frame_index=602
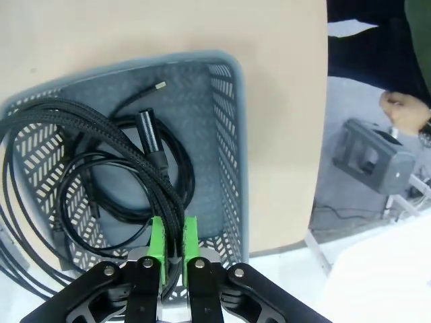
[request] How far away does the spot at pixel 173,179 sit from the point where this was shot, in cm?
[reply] 34.5 centimeters.
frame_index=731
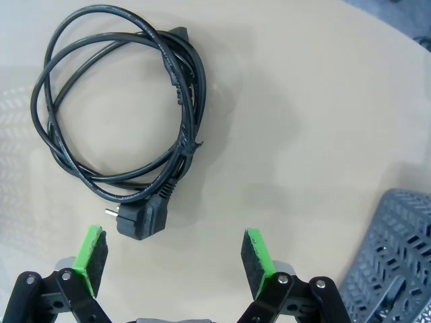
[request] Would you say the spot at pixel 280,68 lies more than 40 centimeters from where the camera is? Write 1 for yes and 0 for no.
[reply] 0
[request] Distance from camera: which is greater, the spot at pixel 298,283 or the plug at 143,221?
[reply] The plug at 143,221.
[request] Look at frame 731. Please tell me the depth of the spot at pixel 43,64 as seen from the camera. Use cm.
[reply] 18.4 centimeters.
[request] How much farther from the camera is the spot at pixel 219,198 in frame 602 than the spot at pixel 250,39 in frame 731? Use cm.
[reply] 18.8 centimeters.
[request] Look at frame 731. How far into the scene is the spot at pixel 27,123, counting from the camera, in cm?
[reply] 20.0 centimeters.
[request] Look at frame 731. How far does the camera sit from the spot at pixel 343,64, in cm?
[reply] 19.0 centimeters.
